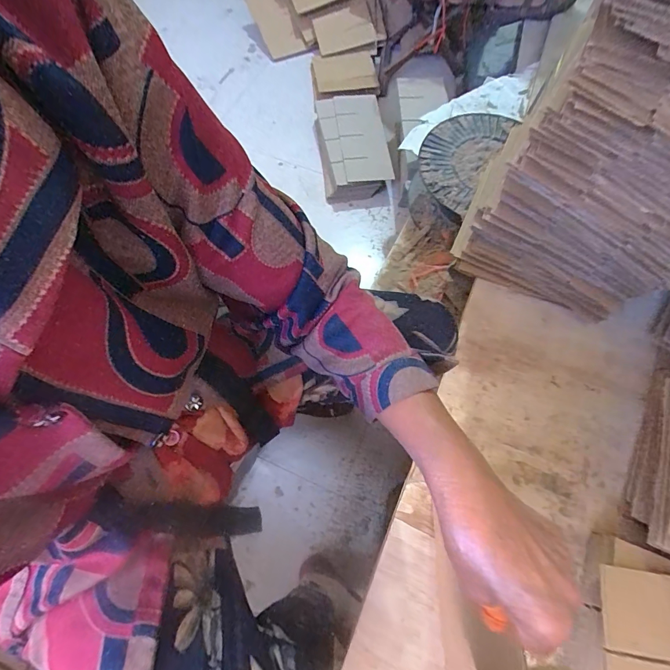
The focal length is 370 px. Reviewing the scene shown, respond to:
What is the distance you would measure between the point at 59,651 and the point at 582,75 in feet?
2.180

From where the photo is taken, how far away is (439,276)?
26.12 inches

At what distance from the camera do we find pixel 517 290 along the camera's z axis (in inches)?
22.05

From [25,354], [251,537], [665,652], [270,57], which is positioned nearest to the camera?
[25,354]

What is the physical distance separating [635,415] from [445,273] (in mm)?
340

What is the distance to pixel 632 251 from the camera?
1.384 feet

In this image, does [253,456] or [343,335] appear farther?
[253,456]

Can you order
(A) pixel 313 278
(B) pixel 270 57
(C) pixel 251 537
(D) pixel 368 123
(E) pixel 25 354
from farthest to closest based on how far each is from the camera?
(B) pixel 270 57 → (D) pixel 368 123 → (C) pixel 251 537 → (A) pixel 313 278 → (E) pixel 25 354

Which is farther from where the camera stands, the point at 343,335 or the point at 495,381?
the point at 495,381

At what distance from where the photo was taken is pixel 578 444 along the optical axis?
48.9 centimetres

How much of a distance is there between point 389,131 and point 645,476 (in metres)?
1.087

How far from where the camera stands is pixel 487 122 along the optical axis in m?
0.702

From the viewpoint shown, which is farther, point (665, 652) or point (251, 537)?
point (251, 537)

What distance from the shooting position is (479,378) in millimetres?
516

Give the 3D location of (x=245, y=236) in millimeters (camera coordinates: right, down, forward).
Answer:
(-59, -66, 246)

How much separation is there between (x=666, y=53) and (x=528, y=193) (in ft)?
0.511

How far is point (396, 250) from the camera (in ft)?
2.351

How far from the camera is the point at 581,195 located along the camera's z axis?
0.396 meters

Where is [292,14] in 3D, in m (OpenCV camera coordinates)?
(-0.136, -1.025, 1.183)

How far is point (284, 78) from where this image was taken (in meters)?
1.227

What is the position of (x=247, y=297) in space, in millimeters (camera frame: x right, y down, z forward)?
(-68, -29, 288)

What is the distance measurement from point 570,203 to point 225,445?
45.3 cm

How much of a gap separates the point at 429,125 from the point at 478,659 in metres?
0.891
